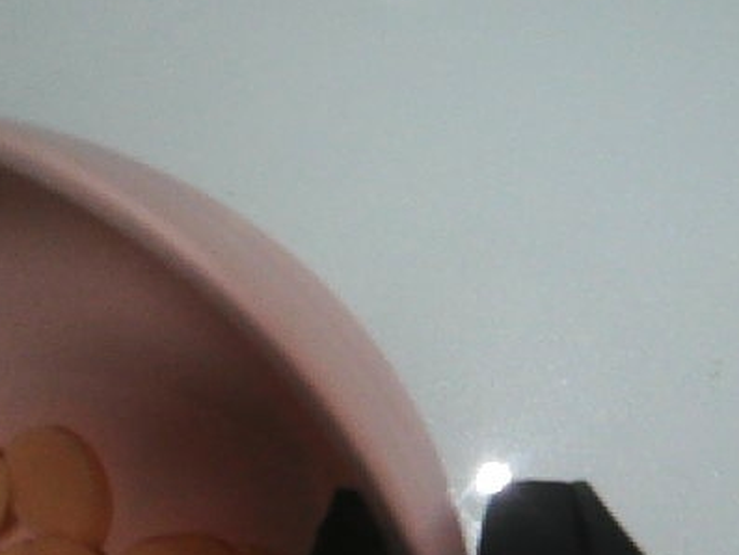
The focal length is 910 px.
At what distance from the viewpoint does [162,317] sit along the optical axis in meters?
0.138

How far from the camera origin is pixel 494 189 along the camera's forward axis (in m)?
0.437

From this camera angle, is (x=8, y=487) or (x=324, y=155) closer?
(x=8, y=487)

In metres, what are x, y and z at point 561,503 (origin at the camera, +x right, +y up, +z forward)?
(0.022, -0.026, 0.105)

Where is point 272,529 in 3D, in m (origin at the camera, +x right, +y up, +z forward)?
(-0.015, -0.040, 0.146)

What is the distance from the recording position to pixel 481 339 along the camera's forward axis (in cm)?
38.0

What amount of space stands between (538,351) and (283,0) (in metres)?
0.262

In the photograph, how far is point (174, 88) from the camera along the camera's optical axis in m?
0.471

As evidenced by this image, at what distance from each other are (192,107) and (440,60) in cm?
13.4

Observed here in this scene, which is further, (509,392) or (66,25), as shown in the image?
(66,25)

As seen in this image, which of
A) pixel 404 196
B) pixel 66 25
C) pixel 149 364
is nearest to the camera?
pixel 149 364

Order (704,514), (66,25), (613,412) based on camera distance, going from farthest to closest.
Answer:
(66,25), (613,412), (704,514)

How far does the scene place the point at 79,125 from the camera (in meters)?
0.450

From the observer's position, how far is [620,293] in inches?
15.71

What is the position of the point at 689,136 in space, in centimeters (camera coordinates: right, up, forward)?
(16.7, 7.4, 46.8)

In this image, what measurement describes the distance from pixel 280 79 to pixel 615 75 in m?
0.182

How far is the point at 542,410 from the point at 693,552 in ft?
0.253

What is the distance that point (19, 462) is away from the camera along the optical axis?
148 mm

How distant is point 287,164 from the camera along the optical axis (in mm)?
441

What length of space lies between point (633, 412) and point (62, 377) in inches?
10.49

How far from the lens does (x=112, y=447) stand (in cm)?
14.8

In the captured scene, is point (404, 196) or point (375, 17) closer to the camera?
point (404, 196)

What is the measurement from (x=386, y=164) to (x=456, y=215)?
4.6 cm
